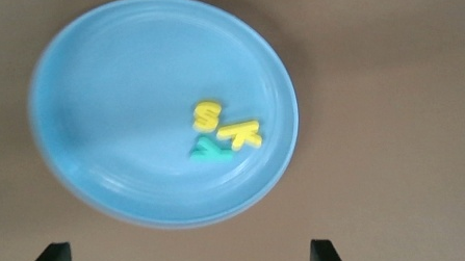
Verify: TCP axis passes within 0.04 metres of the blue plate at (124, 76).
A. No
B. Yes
A
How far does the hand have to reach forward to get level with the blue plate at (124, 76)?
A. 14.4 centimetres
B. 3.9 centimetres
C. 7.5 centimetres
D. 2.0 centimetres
A
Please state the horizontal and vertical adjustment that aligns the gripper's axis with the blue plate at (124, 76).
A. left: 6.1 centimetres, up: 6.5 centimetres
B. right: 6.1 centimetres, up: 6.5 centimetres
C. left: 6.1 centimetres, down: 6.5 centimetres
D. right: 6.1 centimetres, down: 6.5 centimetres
A
